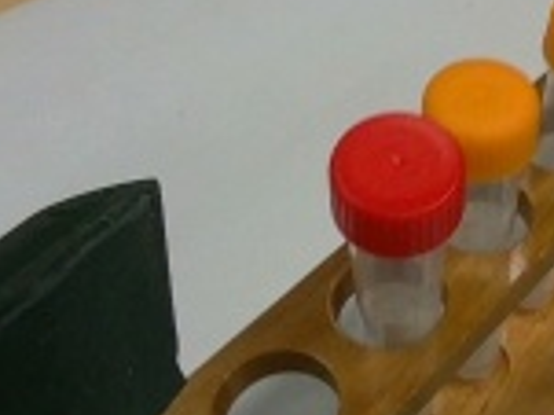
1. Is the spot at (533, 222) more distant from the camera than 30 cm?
no
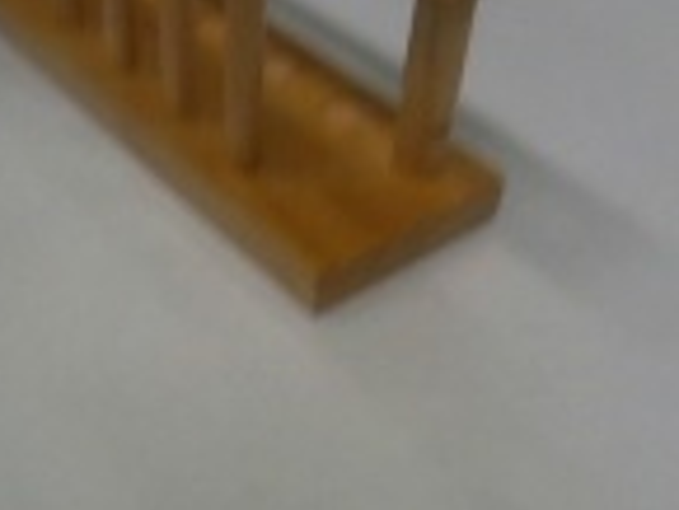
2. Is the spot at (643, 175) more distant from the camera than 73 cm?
no
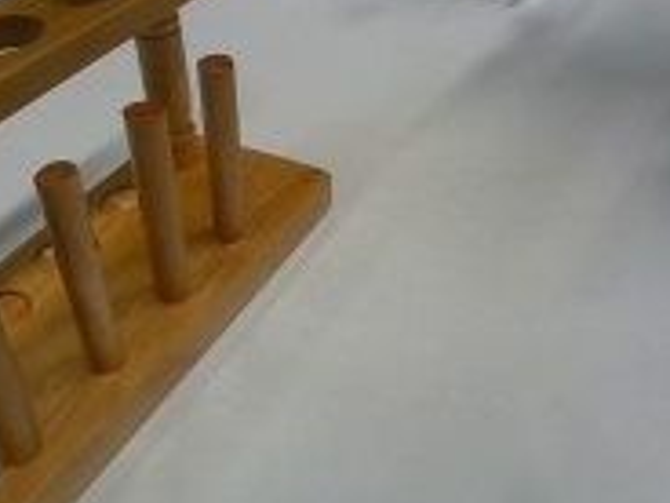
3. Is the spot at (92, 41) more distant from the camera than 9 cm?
yes
